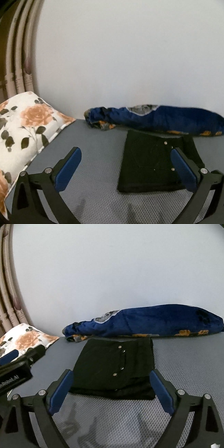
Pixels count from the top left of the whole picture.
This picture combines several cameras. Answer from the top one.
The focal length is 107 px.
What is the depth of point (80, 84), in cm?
54.5
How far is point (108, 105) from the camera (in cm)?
57.8
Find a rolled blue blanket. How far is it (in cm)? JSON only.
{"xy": [168, 119], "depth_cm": 44.2}
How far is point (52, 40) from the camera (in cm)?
41.4
